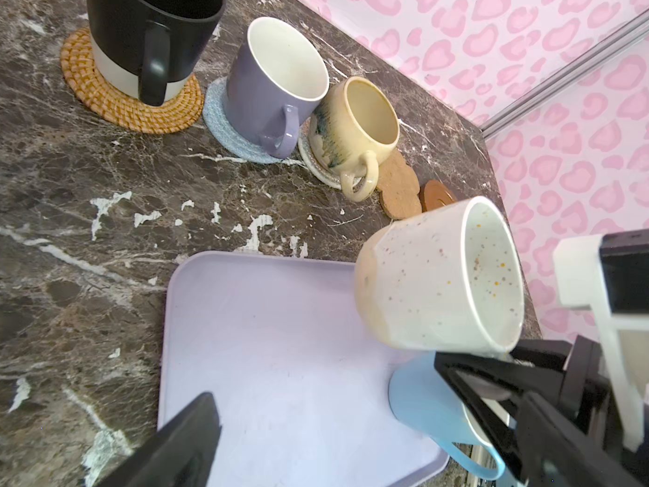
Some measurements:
How long is the speckled white mug at pixel (x=437, y=286) in reality in centimeters?
12.1
How far back from the lens is the speckled white mug at pixel (x=437, y=286) in centimeters?
17.6
The tray at pixel (x=268, y=340) to the speckled white mug at pixel (x=437, y=286), how far in centimeters?
18.2
